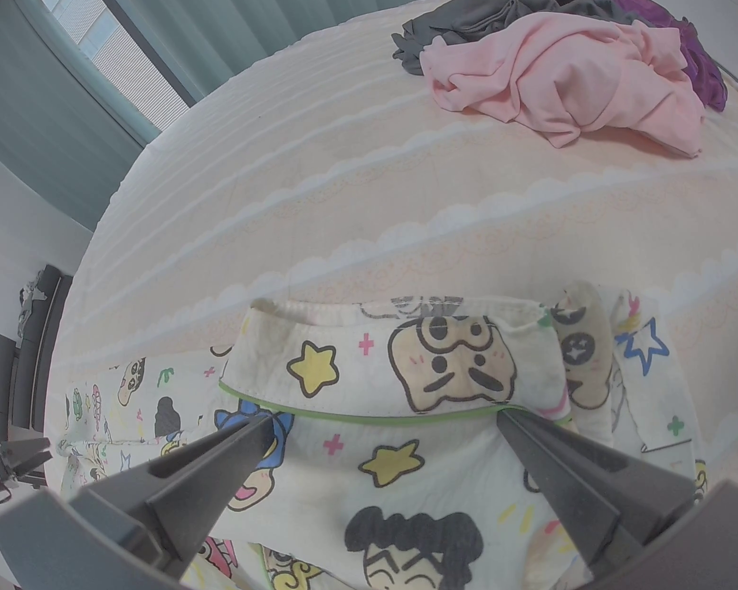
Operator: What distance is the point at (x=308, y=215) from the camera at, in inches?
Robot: 6.2 in
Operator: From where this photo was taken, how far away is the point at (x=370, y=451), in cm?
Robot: 8.4 cm
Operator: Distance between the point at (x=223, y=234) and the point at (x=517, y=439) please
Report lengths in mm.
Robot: 231 mm
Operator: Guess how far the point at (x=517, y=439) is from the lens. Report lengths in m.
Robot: 0.067 m
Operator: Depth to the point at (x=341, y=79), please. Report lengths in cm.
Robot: 26.1 cm
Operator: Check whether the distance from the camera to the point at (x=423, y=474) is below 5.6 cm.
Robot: no
